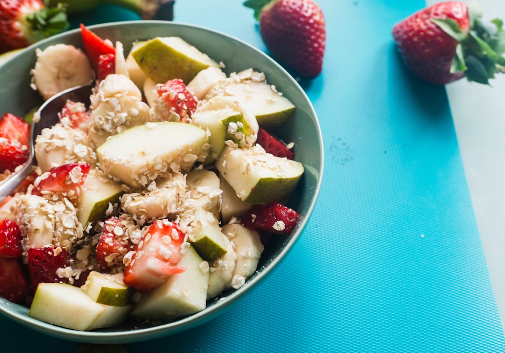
Kindly provide the distance between the sliced banana piece at (x=155, y=200) and the apple slice at (x=153, y=151). In cm, please. -> 2.5 cm
Planning a pinch grasp on the apple slice at (x=153, y=151): how wide is it? In cm, please. -> 2.8 cm
What's your best estimate of how long the banana slice at (x=243, y=251) is? In cm, please. -> 2.9 cm
How far is the sliced strawberry at (x=155, y=257) from where the picture was taken? In cm, please. -> 29.5 cm
I'm about to grab the sliced strawberry at (x=155, y=257). How wide is it? In cm, please. -> 2.4 cm
How long do you think the apple slice at (x=153, y=151) is? In cm, please. -> 5.5 cm
longest dimension the sliced strawberry at (x=155, y=257)
In cm, please. -> 3.5 cm
What is the maximum extent of the sliced banana piece at (x=155, y=200)? In cm, please. -> 3.1 cm
